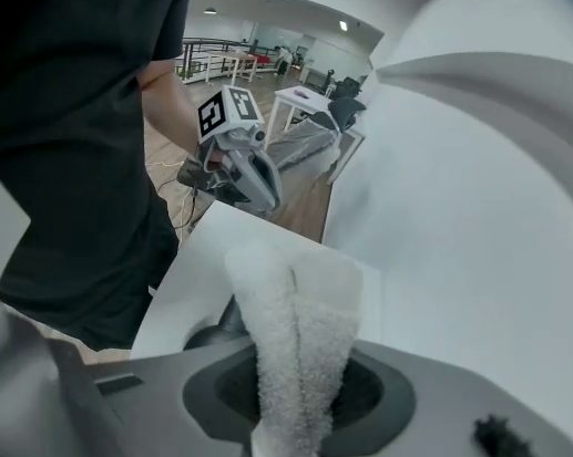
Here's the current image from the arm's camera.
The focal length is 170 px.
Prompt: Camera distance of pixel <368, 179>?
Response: About 1058 millimetres from the camera.

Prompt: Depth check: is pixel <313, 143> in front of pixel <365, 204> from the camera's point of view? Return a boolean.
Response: true

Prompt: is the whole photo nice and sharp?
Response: no, it's rather soft and hazy, especially close to the camera.

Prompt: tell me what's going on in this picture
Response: a gripper camera looks at a fluffy white cloth-like item up close, with a person in dark clothes holding a device with black and white square markers in a room with white tables.

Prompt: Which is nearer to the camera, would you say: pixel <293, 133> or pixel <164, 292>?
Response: Pixel <164, 292> sits closer.

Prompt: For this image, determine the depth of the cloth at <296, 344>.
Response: It's roughly 68 millimetres from the lens.

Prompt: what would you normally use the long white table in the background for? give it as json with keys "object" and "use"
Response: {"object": "white table", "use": "putting things on or working at"}

